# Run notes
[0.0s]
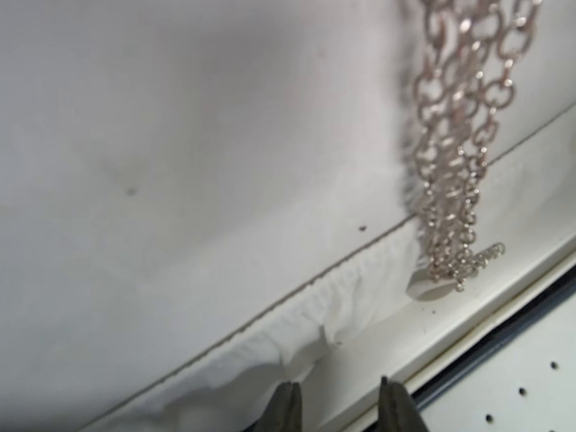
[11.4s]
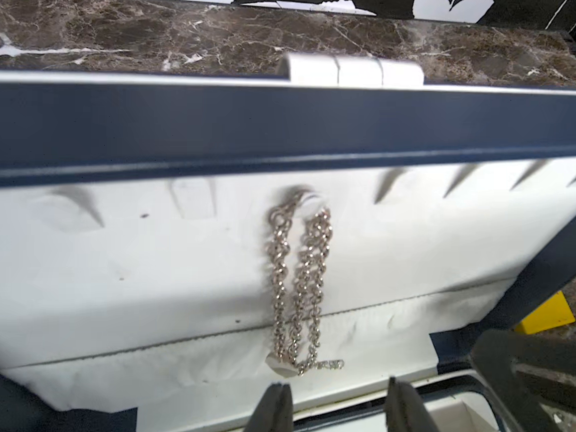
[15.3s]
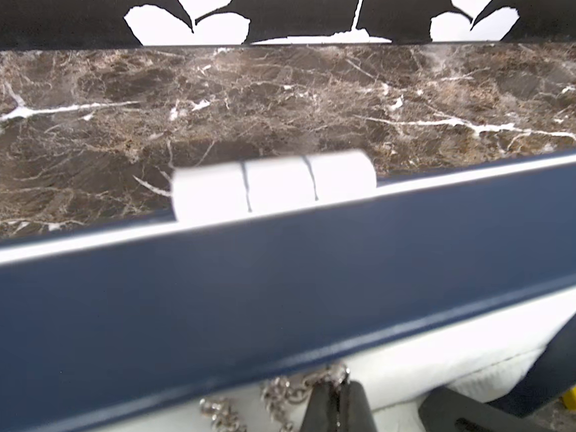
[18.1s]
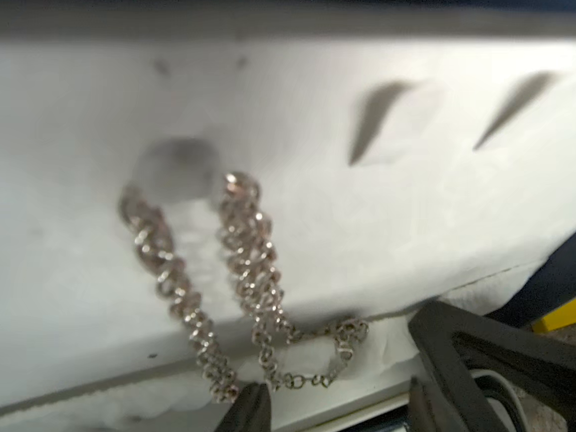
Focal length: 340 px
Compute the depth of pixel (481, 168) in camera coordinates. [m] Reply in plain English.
Pixel (481, 168) has a depth from the camera of 0.062 m.
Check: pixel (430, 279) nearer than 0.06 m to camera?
No
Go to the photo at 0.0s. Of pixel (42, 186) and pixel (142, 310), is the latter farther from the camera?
Yes
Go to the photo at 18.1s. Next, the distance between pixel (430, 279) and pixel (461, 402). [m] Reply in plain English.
In the real scene, pixel (430, 279) and pixel (461, 402) are separated by 0.036 m, point to point.
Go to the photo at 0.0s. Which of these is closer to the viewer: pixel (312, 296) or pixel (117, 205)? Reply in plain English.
Comparing pixel (312, 296) with pixel (117, 205), the nearer to the camera is pixel (117, 205).
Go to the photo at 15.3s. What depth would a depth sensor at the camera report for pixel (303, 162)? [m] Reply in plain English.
Pixel (303, 162) is at a depth of 0.070 m.
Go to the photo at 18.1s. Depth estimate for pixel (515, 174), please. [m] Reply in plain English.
Pixel (515, 174) appears at a camera distance of 0.066 m.
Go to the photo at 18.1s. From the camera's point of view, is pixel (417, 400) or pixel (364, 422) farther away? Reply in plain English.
Out of pixel (364, 422) and pixel (417, 400), the one further from the camera is pixel (364, 422).
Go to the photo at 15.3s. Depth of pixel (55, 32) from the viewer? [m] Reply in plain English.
Relative to the camera, pixel (55, 32) sits at a depth of 0.422 m.
